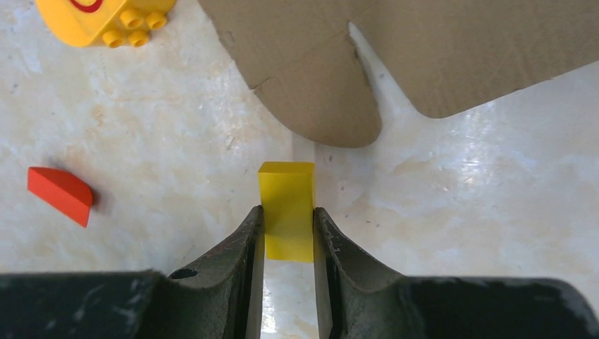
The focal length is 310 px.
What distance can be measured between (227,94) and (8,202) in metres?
0.259

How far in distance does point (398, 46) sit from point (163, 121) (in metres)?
0.142

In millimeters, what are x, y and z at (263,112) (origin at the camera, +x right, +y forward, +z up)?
(-20, 168, 32)

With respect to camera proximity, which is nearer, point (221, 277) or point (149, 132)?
point (221, 277)

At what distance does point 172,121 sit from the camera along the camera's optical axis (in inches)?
7.40

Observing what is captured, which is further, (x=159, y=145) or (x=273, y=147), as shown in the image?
(x=159, y=145)

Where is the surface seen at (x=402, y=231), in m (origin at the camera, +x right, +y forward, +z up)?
(0.058, 0.172, -0.034)

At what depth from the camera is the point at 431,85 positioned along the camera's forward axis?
13.8 cm

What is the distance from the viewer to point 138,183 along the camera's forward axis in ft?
0.715

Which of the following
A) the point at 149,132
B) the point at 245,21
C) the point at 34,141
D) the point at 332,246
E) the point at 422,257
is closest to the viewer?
the point at 332,246

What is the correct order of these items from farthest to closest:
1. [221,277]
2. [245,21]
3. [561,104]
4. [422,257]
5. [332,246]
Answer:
1. [422,257]
2. [245,21]
3. [561,104]
4. [332,246]
5. [221,277]

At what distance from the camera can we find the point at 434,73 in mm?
136

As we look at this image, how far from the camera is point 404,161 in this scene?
0.511 ft

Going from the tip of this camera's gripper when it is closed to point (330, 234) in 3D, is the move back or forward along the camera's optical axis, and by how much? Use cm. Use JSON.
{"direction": "back", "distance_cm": 4.3}

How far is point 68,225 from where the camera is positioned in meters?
0.263

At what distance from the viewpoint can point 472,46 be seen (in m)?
0.128

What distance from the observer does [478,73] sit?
0.131 metres

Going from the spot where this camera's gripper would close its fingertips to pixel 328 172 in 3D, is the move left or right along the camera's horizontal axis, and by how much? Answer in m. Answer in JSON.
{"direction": "right", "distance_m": 0.020}

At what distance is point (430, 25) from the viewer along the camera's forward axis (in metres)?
0.129

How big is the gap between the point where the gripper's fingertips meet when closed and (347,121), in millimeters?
55

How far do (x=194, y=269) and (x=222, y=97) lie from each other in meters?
0.117

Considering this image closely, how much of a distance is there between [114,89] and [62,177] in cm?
9.2

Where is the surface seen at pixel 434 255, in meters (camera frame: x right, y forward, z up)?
(0.076, 0.172, -0.047)

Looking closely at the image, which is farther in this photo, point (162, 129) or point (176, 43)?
point (162, 129)

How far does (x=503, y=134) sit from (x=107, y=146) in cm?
24.0

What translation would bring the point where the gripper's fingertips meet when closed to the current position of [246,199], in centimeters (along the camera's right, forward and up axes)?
(-3.0, 4.6, 0.3)

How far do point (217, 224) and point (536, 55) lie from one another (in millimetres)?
195
